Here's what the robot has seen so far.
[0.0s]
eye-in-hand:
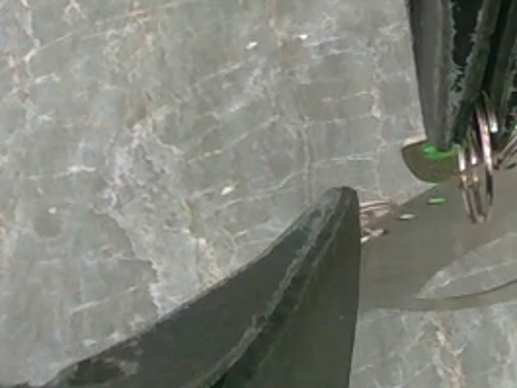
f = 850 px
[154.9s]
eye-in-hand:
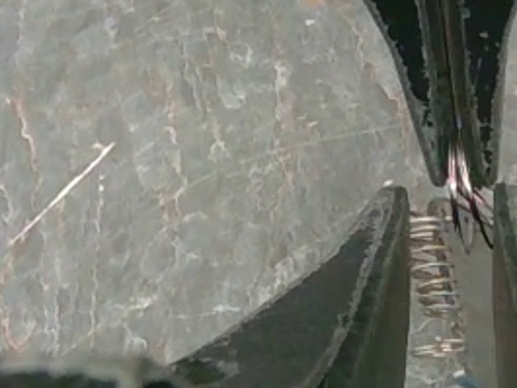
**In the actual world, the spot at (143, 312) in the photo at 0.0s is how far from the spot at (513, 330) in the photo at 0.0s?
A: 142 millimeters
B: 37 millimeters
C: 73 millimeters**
A

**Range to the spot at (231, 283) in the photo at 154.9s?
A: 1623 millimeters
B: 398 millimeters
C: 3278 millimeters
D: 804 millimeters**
B

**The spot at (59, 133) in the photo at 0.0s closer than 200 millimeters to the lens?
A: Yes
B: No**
B

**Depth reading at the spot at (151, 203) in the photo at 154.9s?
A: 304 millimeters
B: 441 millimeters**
B

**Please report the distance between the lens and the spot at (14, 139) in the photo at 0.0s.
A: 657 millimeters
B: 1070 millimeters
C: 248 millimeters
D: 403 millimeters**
D

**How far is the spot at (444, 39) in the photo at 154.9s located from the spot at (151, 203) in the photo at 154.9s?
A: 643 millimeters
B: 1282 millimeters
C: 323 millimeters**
C

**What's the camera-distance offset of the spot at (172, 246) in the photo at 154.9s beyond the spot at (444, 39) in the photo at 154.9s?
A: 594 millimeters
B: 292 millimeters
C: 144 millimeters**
B

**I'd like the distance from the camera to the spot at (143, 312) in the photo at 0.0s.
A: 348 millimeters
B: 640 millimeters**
A

